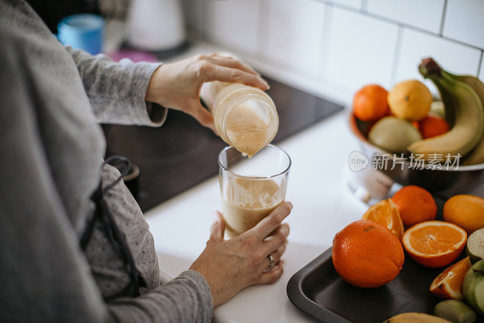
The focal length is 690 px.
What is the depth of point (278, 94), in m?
1.268
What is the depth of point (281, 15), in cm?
129.1
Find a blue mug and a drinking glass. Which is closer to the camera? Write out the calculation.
Blue mug: pixel (82, 32), depth ≈ 122.5 cm
Drinking glass: pixel (251, 185), depth ≈ 82.4 cm
Depths: 82.4 < 122.5
Answer: drinking glass
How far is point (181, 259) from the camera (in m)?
0.862
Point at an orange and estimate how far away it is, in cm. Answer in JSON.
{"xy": [366, 254], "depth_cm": 77.3}
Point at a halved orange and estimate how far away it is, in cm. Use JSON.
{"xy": [434, 243], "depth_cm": 82.5}
